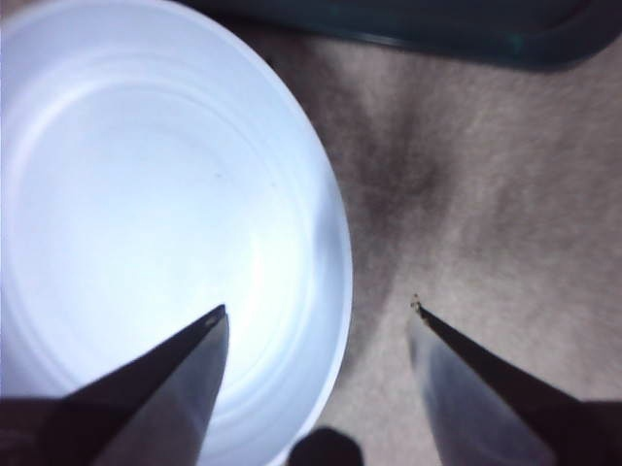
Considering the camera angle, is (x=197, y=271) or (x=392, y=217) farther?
(x=197, y=271)

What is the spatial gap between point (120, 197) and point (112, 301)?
0.048 metres

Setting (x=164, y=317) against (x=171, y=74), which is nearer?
(x=171, y=74)

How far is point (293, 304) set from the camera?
0.173m

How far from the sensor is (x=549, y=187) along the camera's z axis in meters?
0.145

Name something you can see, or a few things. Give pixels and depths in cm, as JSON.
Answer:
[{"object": "grey table", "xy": [486, 183], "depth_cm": 15.0}]

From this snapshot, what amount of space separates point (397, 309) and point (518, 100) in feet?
0.272

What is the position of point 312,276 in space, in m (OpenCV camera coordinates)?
(-0.002, 0.017, 0.167)

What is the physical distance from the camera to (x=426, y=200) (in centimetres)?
15.6

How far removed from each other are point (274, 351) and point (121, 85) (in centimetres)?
12.4

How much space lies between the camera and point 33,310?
0.209 m

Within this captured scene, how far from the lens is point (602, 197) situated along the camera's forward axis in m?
0.141

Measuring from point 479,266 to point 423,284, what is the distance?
21 mm

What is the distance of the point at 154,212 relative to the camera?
187mm

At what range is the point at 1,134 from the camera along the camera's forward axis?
193mm

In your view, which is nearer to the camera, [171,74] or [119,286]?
[171,74]

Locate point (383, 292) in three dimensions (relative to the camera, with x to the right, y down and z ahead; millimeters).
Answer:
(24, 23, 164)

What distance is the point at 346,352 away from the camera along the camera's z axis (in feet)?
0.565
